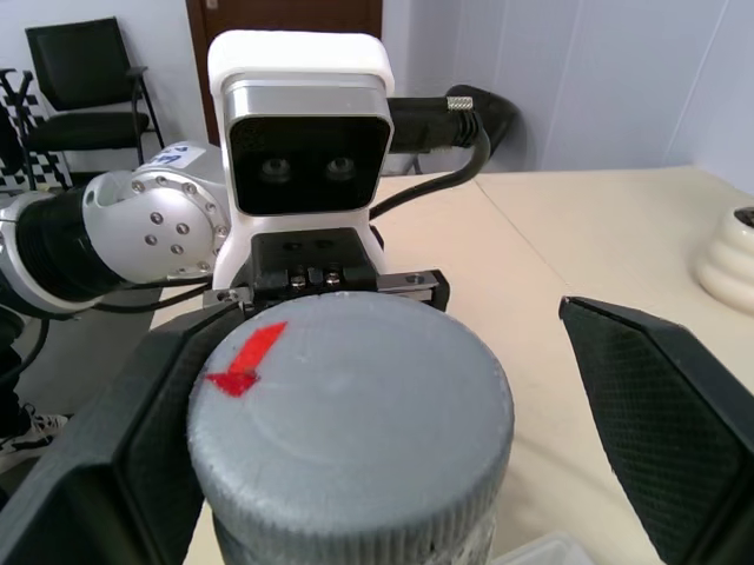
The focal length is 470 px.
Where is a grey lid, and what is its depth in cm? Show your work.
Location: (365, 447)
Endpoints: (189, 429), (511, 429)
Size in the image = 511 - 189 = 322 px
Actual size ≈ 4.5 cm
Distance = focal length * actual size / size in the image = 470 * 4.5 / 322 = 6.6 cm
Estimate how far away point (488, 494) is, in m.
0.060
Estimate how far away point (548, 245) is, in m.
0.541
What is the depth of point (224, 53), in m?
0.118
